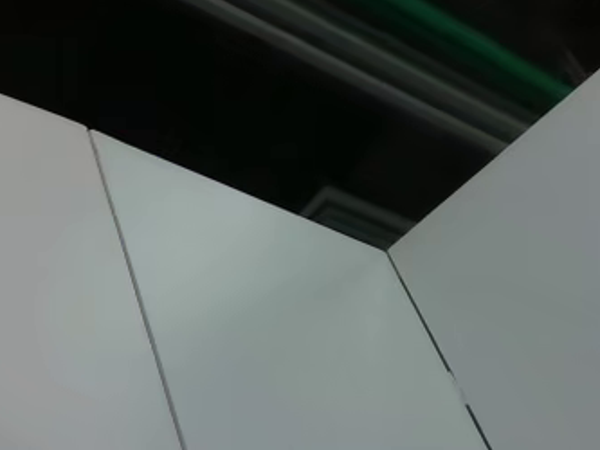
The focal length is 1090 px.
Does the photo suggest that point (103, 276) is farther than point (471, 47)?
No

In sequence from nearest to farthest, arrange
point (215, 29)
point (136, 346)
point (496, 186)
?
1. point (136, 346)
2. point (496, 186)
3. point (215, 29)

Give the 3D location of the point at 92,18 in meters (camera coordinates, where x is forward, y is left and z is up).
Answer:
(1.771, 0.330, 0.328)

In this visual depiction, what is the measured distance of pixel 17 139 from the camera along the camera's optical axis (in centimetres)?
80.4

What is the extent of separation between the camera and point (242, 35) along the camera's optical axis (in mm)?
1861

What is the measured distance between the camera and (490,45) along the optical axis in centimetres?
219.3

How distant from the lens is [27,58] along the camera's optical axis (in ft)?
5.89

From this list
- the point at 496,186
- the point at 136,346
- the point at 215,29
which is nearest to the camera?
the point at 136,346

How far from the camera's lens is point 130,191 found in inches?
33.89

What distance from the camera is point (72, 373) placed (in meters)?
0.65

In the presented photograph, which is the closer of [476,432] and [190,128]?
[476,432]

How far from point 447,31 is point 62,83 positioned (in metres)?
0.74

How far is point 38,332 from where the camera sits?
65.5cm

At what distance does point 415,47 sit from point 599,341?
1274 millimetres

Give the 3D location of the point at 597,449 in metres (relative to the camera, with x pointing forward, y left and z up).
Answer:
(0.893, -0.241, -0.182)

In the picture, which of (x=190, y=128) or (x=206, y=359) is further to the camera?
(x=190, y=128)

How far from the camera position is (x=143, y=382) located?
68.9 cm

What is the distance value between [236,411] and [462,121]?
56.80 inches

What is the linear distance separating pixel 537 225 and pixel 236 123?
1042mm

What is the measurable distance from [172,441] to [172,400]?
38 mm

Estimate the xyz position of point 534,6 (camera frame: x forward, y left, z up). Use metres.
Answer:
(2.337, -0.481, 0.448)

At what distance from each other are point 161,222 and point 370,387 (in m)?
0.22

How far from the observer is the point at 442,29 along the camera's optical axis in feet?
6.98
